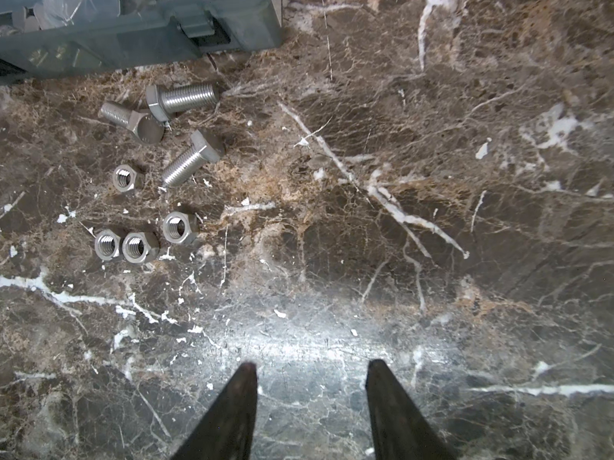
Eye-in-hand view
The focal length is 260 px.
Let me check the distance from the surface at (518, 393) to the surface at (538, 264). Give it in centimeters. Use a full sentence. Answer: The 3D distance between the surface at (518, 393) and the surface at (538, 264) comes to 8.2 cm.
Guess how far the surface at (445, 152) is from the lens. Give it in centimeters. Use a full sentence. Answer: Looking through the camera, the surface at (445, 152) is about 17.9 cm away.
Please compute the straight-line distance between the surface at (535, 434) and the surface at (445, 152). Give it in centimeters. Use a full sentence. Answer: Between the surface at (535, 434) and the surface at (445, 152), the distance is 18.6 cm.
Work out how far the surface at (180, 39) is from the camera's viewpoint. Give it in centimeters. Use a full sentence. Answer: The estimated depth of the surface at (180, 39) from the camera is 18.5 cm.
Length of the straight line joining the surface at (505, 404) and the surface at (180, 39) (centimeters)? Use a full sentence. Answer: distance from the surface at (505, 404) to the surface at (180, 39) is roughly 32.6 cm
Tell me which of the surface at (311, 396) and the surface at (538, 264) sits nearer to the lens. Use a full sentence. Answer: Of the surface at (311, 396) and the surface at (538, 264), nearest the camera position is the surface at (538, 264).
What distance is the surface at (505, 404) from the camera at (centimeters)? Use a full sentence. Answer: The estimated depth of the surface at (505, 404) from the camera is 17.3 cm.
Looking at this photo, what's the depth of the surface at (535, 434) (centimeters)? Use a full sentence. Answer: The z-distance from the camera to the surface at (535, 434) is 17.0 cm.
